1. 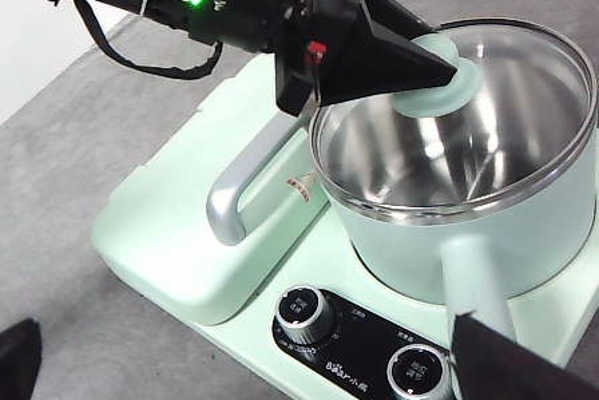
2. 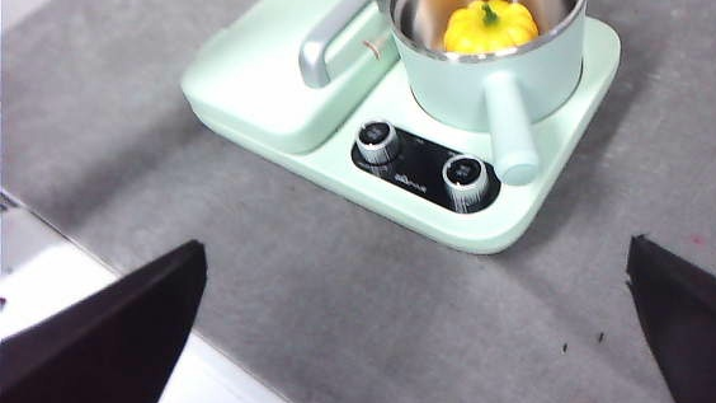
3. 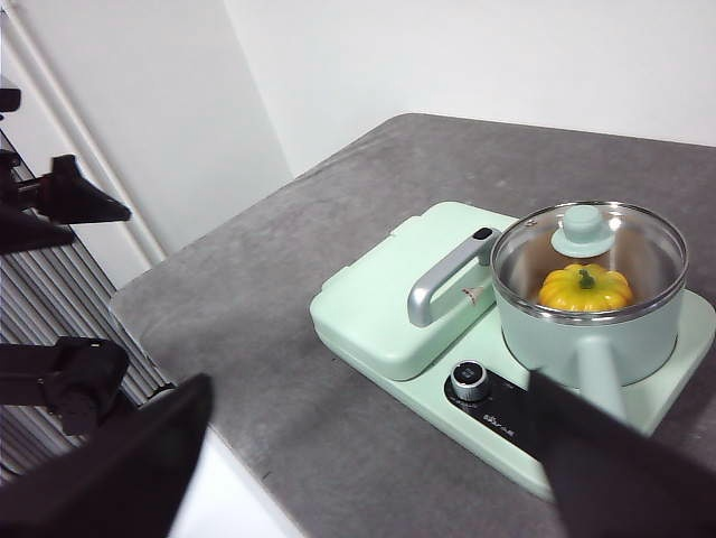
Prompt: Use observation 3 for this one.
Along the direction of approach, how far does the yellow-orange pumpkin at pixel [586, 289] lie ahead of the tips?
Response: Approximately 0.316 m.

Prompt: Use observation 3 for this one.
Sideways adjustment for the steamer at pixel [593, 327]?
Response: Probably 0.177 m to the right.

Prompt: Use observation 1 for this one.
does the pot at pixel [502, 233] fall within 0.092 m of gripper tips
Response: no

